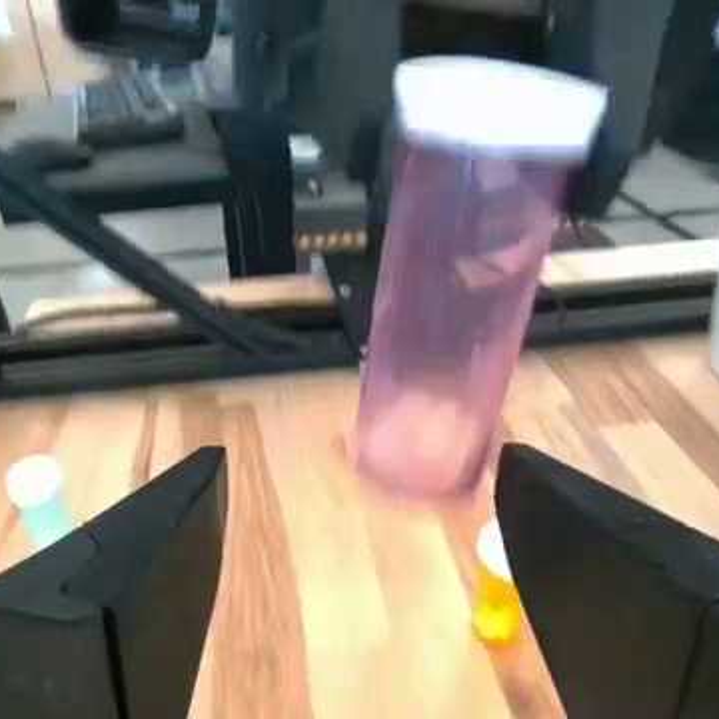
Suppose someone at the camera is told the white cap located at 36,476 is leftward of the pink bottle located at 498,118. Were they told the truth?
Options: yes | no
yes

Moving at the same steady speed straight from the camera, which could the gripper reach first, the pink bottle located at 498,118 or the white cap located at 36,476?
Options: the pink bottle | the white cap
the pink bottle

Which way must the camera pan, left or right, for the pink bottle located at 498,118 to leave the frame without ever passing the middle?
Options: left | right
left

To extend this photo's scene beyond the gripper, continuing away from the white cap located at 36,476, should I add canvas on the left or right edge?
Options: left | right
right

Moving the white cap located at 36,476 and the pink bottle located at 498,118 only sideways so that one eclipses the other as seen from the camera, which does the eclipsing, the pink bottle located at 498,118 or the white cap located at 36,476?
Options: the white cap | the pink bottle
the pink bottle

